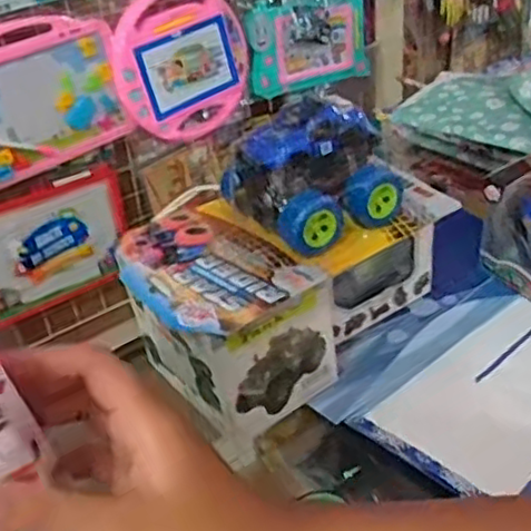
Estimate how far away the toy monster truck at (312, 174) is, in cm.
45.2
